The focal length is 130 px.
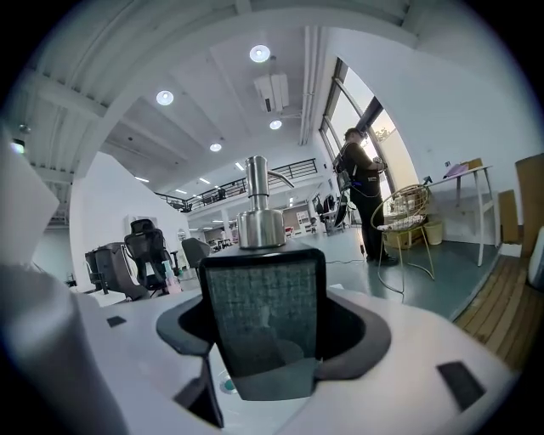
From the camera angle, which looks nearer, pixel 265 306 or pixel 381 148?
pixel 265 306

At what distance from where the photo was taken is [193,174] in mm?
6594

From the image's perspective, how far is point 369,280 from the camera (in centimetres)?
96.1

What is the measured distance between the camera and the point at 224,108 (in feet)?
12.613

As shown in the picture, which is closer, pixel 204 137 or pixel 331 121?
pixel 331 121

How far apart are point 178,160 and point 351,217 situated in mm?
8526

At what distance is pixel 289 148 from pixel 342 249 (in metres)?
5.872

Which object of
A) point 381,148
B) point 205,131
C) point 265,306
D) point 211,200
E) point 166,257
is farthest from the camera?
point 211,200

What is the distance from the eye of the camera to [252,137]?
5.513 m

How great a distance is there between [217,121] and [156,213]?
437.0cm

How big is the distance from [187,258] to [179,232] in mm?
3642

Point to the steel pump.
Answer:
[257,213]

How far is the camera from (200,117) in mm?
3998

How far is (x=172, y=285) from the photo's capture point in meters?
0.321

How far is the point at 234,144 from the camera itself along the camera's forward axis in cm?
572.0

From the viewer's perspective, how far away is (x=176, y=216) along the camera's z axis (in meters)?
4.372

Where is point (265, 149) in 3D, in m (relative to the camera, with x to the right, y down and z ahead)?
(-0.317, -3.817, 6.183)

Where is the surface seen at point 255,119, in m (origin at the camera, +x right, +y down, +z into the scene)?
(-0.689, -4.393, 4.558)
